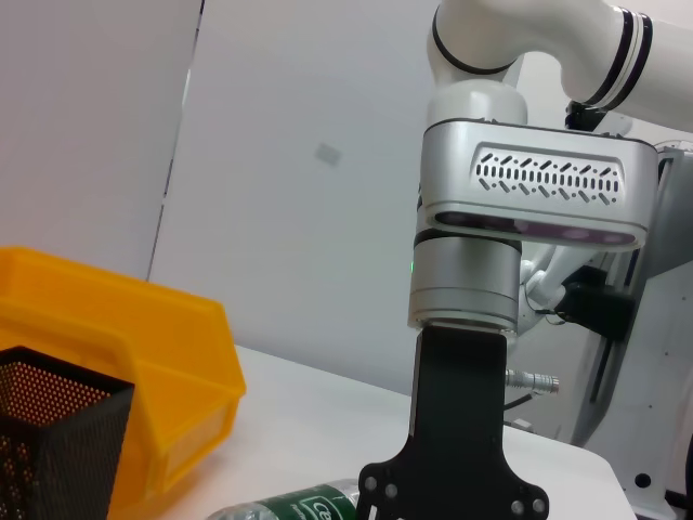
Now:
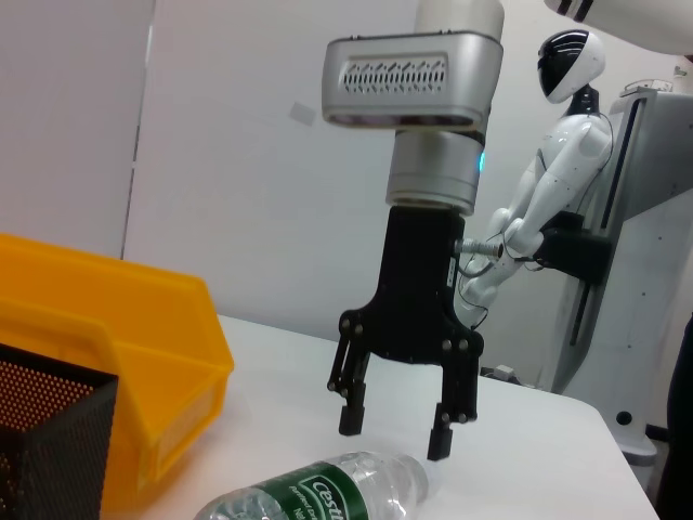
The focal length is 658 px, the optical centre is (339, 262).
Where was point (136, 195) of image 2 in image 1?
[165, 224]
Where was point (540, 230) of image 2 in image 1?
[562, 283]
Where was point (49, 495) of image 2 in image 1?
[61, 491]
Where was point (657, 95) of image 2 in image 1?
[684, 156]
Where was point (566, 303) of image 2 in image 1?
[587, 359]
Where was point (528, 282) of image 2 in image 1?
[550, 334]
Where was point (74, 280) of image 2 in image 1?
[99, 297]
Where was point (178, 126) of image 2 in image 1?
[209, 160]
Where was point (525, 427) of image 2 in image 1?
[533, 473]
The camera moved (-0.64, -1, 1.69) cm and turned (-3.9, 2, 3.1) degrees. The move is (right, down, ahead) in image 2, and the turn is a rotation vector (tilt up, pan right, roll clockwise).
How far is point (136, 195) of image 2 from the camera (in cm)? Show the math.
Same point in image 1: (165, 224)
Lens distortion: small
Corrected for the turn = (165, 224) rotated by (3.9, -2, -3.1) degrees = (136, 188)
Parallax in y = 188 − 195 = -7 px, too small to triangulate
Estimated depth ≈ 83.1 cm
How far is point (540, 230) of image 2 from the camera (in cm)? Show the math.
Same point in image 1: (562, 283)
Lens distortion: small
Corrected for the turn = (562, 283) rotated by (3.9, -2, -3.1) degrees = (536, 227)
Parallax in x = 536 − 540 = -4 px, too small to triangulate
Estimated depth ≈ 188.1 cm
